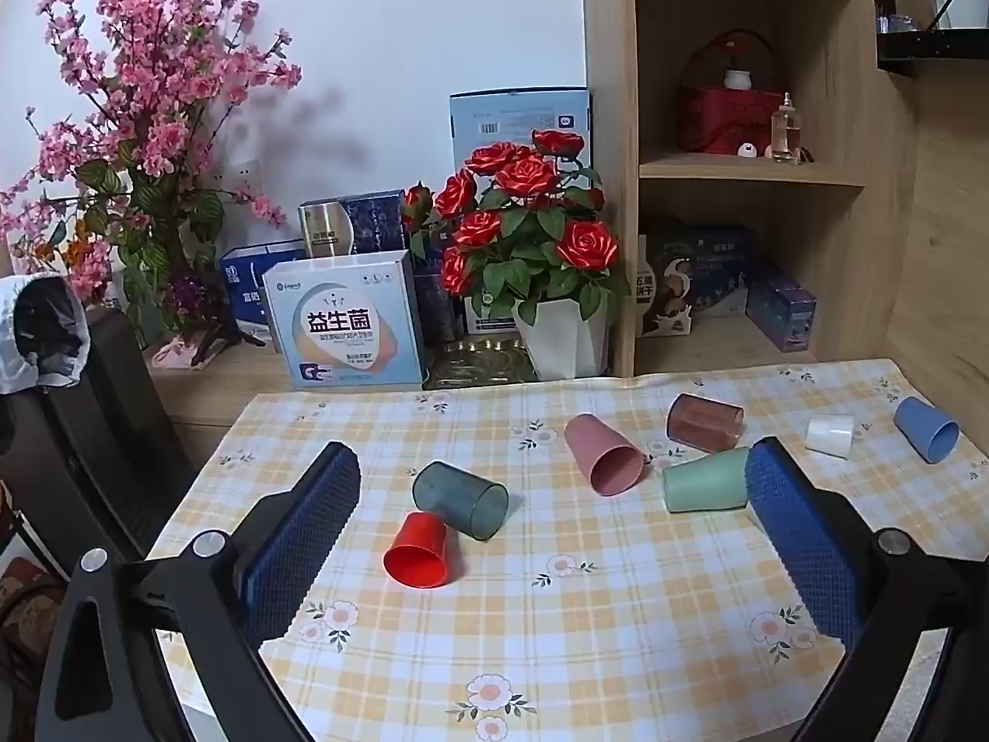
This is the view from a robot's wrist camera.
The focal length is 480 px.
### If someone pokes the right side of the white cup at (x=831, y=432) from the camera's perspective, does it slide farther or closer with respect to the pink cup at (x=620, y=456)?
Closer

### When a scanner sweeps this picture from top to bottom, does it reach the pink blossom plant later than the brown cup at (x=710, y=425)?
No

### Which side edge of the image is the pink cup at (x=620, y=456) not nearer to than the blue cup at (x=931, y=432), right or left?
Right

### Interpolating halfway from the pink blossom plant toward the white cup at (x=831, y=432), is the new point to the right or left of where you started?
Right

### Sliding the brown cup at (x=710, y=425) toward the pink blossom plant? Push it left or right, as the camera sees it?
Left

### If the brown cup at (x=710, y=425) were pushed to the left in the image, would it end up nearer the photo's centre?
Yes

